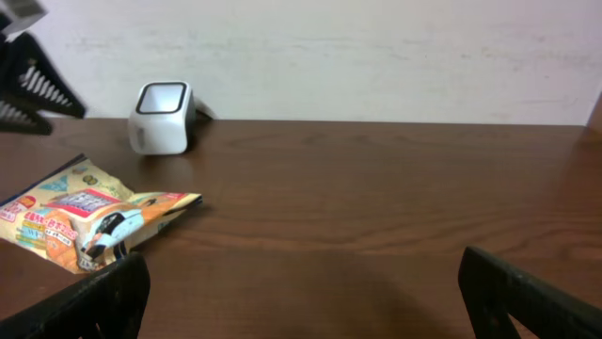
Left or right: where is the packet seen at (x=78, y=219) relative to the jaws?
I'd say left.
How far to go forward till I'm level with the packet seen at (x=78, y=219)? Roughly is fine.
Looks like 17 centimetres.
